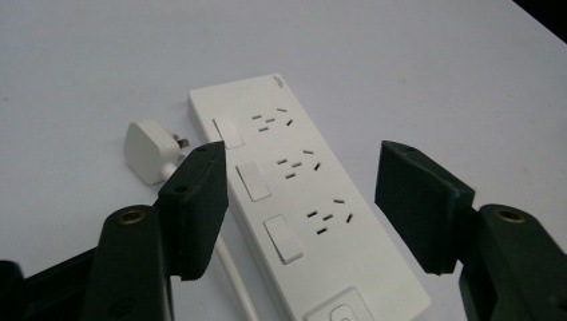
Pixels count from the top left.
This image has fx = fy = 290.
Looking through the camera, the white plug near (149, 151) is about 189 mm away.
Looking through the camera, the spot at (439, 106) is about 328 mm away.
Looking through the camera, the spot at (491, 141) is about 316 mm away.
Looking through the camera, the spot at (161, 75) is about 265 mm away.
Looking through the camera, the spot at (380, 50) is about 364 mm away.
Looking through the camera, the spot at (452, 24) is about 446 mm away.
